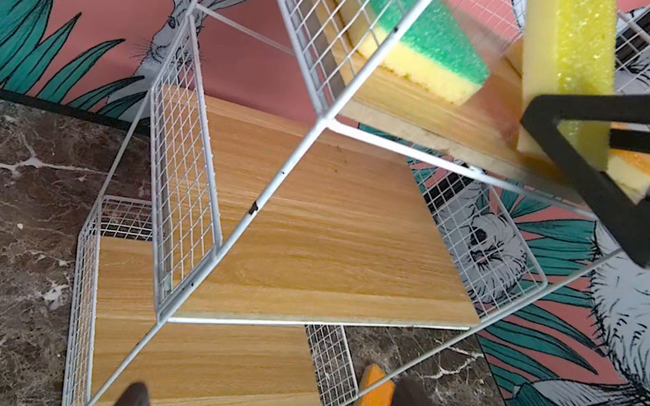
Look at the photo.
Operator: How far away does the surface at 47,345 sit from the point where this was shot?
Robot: It's roughly 433 millimetres from the lens.
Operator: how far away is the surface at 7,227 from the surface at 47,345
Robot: It comes to 131 millimetres.
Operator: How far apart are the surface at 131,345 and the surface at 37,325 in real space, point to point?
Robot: I'd say 96 millimetres.
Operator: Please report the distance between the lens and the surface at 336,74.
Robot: It's about 173 millimetres away.
